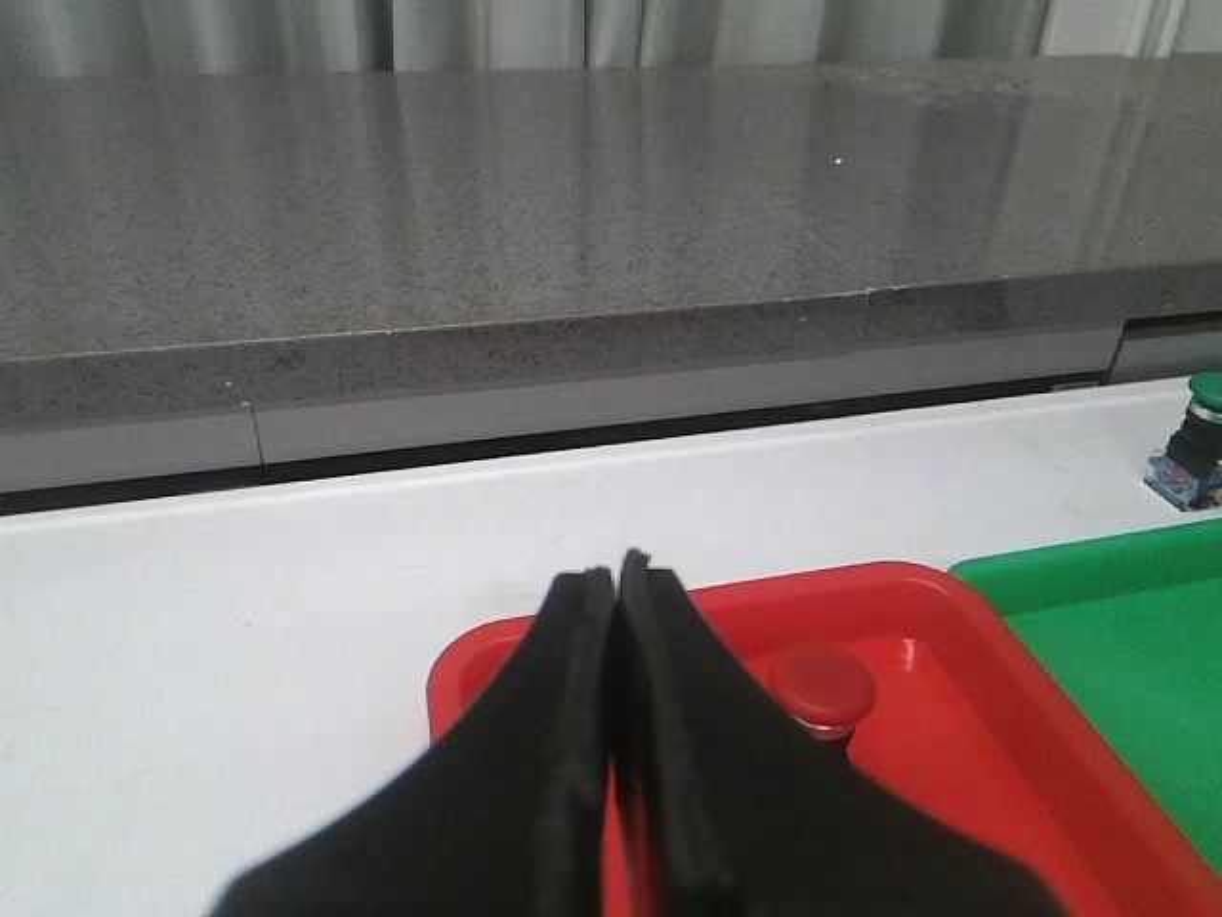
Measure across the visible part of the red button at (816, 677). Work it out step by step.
Real size ~ 3.4 cm
Opposite edges: (789, 650), (858, 719)
Size in the image = sqrt((858 - 789)**2 + (719 - 650)**2) = 98 px
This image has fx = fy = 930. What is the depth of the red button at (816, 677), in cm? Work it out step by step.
Distance = focal length * real size / size in the image = 930 * 3.4 / 98 = 32.3 cm
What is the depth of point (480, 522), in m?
0.536
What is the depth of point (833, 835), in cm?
6.5
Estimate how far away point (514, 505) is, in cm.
55.1
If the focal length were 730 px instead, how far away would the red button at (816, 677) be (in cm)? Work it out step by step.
Distance = focal length * real size / size in the image = 730 * 3.4 / 98 = 25.3 cm
